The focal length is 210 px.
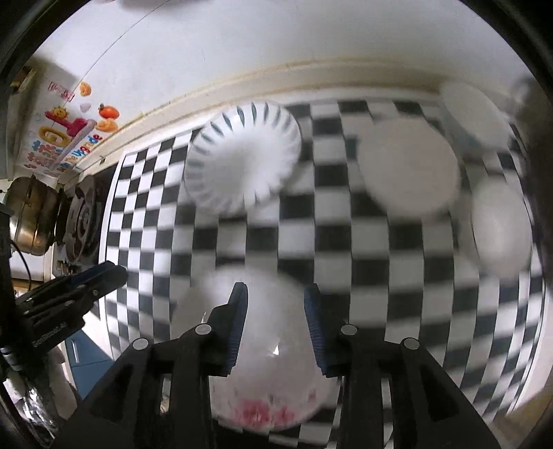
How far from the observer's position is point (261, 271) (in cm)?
23.8

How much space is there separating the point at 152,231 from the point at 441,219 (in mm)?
410

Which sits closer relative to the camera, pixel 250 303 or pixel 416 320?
pixel 416 320

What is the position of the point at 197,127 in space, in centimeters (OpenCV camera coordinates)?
(-14.3, -18.5, 32.7)

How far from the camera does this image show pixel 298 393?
7.67 inches

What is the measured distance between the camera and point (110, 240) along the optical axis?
13.91 inches

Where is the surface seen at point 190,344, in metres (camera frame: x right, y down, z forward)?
(-0.032, 0.042, 0.066)

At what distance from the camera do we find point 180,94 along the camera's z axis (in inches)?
11.90

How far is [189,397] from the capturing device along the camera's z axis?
43mm

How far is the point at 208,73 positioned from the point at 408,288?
406mm

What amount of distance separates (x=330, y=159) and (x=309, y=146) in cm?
3.3

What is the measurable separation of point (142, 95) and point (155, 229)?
26.6 cm

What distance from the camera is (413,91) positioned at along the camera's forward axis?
0.701ft

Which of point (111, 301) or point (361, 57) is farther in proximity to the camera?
point (111, 301)

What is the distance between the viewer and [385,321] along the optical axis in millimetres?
187

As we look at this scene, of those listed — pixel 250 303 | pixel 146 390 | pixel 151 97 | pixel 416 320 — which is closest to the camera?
pixel 146 390

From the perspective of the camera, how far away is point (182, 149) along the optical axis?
32.7cm
